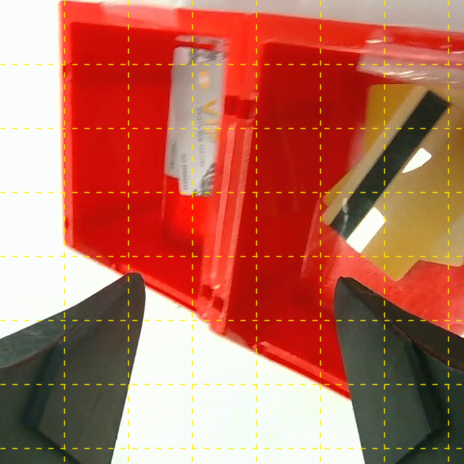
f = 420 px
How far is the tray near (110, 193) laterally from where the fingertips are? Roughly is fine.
left by 85 mm
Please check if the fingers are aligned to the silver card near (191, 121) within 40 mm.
no
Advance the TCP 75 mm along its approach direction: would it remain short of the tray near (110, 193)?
yes
